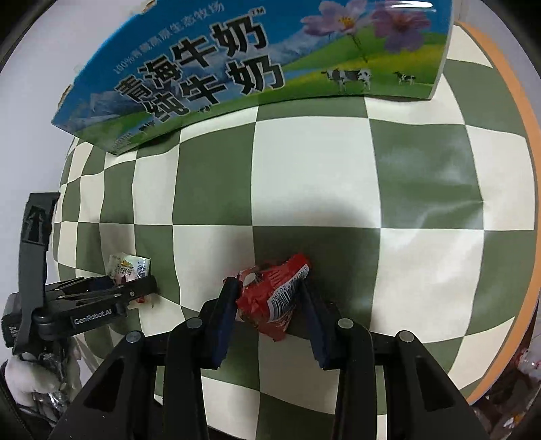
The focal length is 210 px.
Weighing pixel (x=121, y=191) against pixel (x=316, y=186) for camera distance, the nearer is pixel (x=316, y=186).
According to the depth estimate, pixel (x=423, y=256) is 102 millimetres from the camera.
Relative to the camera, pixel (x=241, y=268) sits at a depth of 129 millimetres.
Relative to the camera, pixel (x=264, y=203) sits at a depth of 125 millimetres.
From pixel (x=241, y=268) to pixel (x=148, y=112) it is 146 millimetres.
